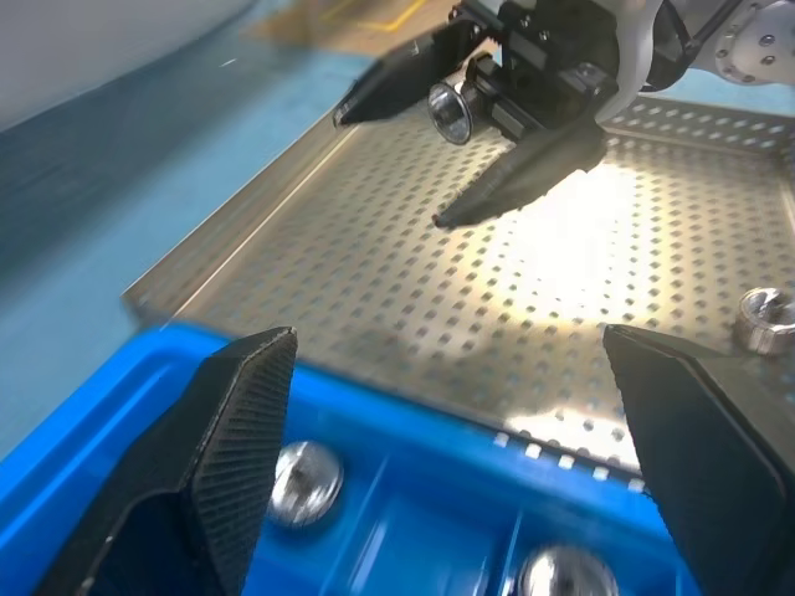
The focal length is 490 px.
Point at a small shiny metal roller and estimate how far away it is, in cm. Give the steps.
Pixel: (307, 484)
Endpoints: (298, 527), (315, 444)
Size in the image = sqrt((315 - 298)^2 + (527 - 444)^2) = 85 px
Physical size ≈ 3.4 cm
Distance = focal length * physical size / size in the image = 490 * 3.4 / 85 = 19.6 cm
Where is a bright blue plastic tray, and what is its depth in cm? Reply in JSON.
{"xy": [442, 512], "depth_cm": 20.6}
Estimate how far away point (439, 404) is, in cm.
26.6
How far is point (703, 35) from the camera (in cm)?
20.9
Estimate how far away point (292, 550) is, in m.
0.191
